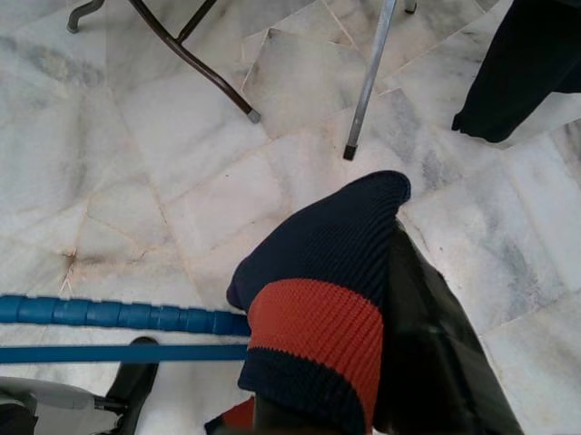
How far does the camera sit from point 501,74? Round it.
~56 centimetres.
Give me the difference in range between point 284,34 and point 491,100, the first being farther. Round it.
~31 centimetres.
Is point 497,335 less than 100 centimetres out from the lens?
Yes.
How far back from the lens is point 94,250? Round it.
~77 centimetres.
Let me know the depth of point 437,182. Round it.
~78 centimetres.
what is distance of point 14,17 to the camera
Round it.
~102 centimetres.
